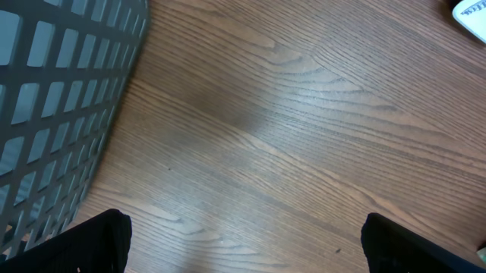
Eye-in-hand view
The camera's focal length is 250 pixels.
How far is the grey plastic basket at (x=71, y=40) displaced sideways from the gripper fingers? I need it in inches. Left by 4.5 inches.
up/down in my cam frame to face the grey plastic basket Up.
From the camera, how far is the grey plastic basket? I need it in inches. 6.3 inches.
